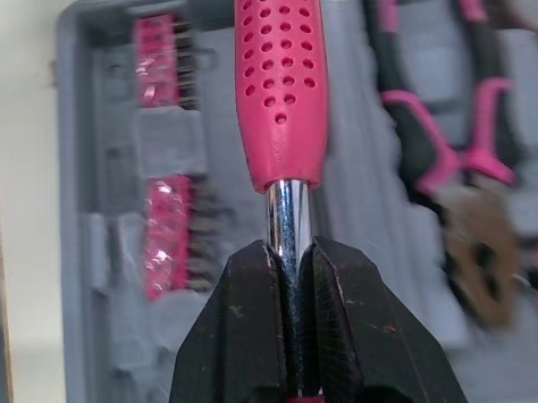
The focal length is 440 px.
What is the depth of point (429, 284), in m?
0.166
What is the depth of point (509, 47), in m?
0.189
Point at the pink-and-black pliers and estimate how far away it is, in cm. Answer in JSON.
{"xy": [465, 183], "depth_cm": 17.2}
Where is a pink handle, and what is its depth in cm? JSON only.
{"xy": [280, 72], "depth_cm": 10.2}
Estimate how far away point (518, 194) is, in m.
0.173
